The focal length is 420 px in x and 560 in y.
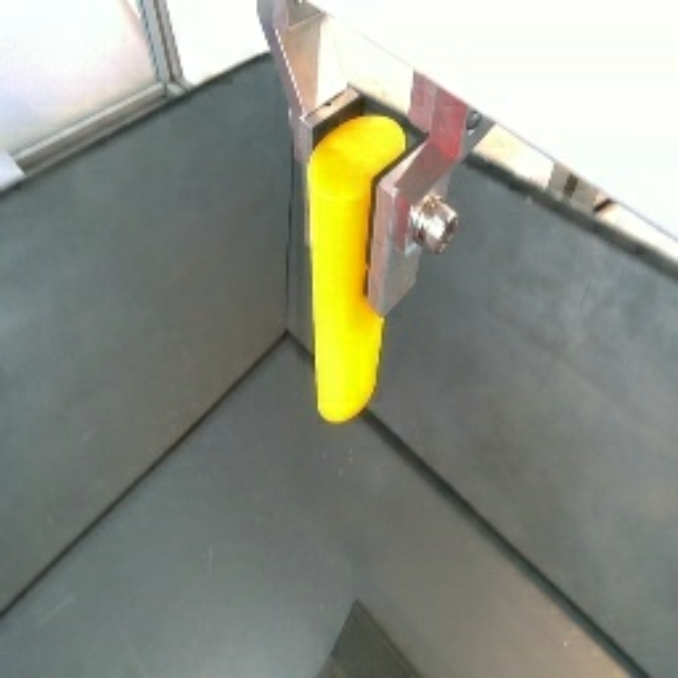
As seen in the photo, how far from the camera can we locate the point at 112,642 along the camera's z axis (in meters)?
0.32

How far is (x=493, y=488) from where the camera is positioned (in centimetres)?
35.5

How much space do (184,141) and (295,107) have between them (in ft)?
1.07

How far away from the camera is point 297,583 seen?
13.50 inches

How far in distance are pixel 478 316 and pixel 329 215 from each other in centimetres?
28.1

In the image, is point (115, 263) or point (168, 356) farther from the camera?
point (168, 356)

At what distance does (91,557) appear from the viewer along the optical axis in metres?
0.35

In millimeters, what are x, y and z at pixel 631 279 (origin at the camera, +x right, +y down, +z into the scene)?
(225, -35, 308)

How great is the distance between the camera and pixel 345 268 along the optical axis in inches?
5.07

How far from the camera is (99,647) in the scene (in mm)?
320

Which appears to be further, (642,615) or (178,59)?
(178,59)

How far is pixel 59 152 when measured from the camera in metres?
0.75

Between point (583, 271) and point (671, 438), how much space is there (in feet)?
0.35

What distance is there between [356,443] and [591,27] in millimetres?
368

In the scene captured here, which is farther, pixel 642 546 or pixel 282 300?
pixel 282 300

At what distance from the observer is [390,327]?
40.7 cm

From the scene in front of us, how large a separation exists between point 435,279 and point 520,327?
0.08 metres

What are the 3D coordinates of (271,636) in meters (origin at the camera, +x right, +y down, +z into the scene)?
(-0.047, 0.174, 0.323)

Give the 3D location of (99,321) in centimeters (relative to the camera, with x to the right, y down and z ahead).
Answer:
(-20.7, -1.4, 36.7)

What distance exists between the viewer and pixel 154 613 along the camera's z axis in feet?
1.09

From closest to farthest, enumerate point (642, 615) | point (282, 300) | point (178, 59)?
point (642, 615) → point (282, 300) → point (178, 59)

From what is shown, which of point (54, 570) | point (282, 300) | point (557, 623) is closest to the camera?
point (557, 623)

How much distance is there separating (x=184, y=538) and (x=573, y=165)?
1.221 feet
